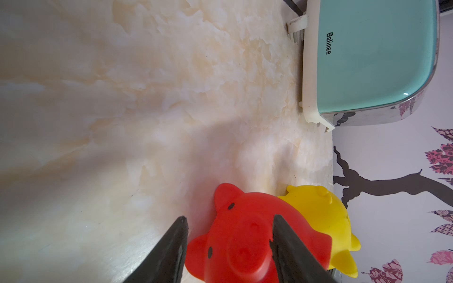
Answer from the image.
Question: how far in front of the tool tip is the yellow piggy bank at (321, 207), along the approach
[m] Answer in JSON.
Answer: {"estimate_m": 0.102}

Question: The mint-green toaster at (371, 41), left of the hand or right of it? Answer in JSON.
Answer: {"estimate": "right"}

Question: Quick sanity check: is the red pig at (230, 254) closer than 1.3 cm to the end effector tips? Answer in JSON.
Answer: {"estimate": false}

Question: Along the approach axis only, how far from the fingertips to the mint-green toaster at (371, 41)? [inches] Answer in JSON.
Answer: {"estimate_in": 10.1}

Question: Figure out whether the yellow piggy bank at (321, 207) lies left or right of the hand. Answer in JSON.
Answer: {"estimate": "right"}

